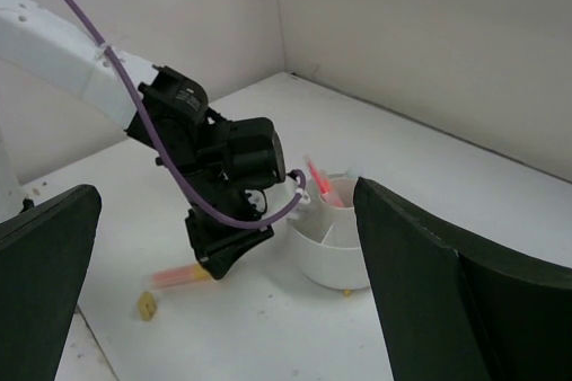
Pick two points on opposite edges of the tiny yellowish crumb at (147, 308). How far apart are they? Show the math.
Actual span ~ 3.6 cm
Edge pixels: (142, 292), (151, 318)
Apparent span = sqrt((151 - 142)**2 + (318 - 292)**2) = 28 px
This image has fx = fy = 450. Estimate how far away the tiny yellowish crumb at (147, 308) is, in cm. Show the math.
Depth = focal length * actual span / apparent span = 450 * 3.6 / 28 = 57.9 cm
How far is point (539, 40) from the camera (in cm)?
67.1
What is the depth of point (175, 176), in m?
0.453
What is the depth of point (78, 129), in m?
0.925
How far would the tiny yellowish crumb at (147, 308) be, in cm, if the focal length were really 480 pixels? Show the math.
Depth = focal length * actual span / apparent span = 480 * 3.6 / 28 = 61.7 cm
